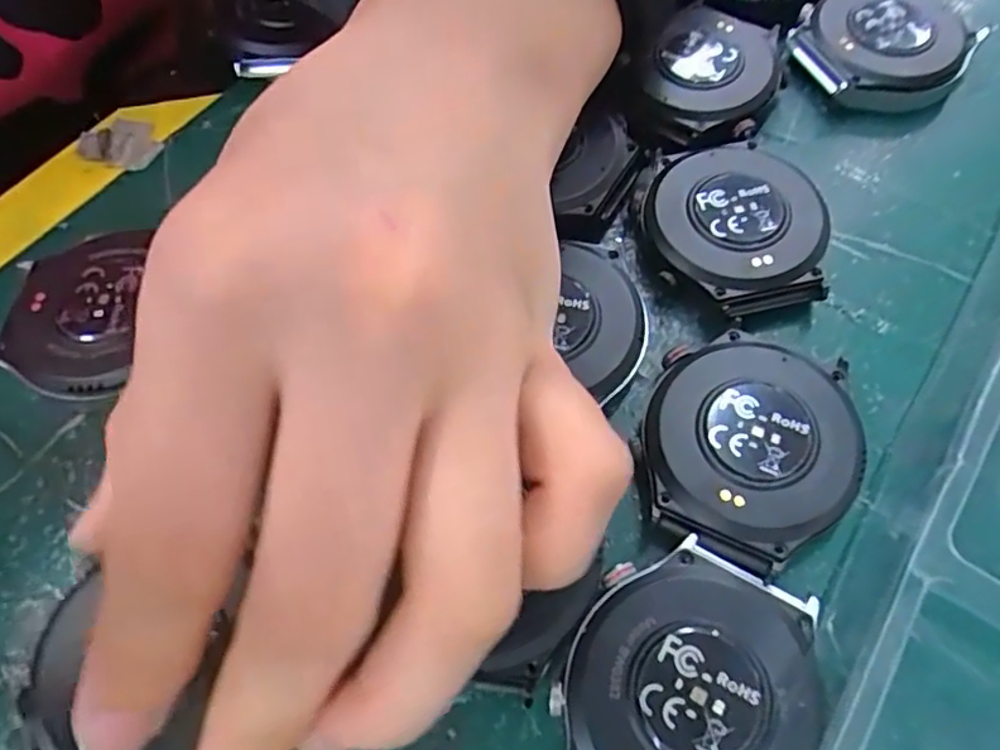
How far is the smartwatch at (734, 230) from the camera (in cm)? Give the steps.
Opposite edges: (639, 226), (830, 226)
Actual size ≈ 4.6 cm
Size in pixels = 830 − 639 = 191 px
Focal length ≈ 720 px
Distance from the camera = focal length × actual size / size in pixels = 720 × 4.6 / 191 = 17.3 cm
